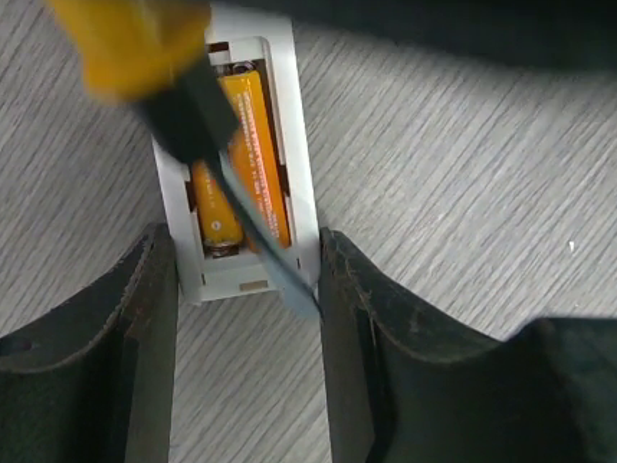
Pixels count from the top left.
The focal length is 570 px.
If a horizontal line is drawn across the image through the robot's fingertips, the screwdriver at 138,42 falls above it.
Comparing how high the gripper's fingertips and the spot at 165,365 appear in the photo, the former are higher.
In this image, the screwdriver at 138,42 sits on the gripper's left.
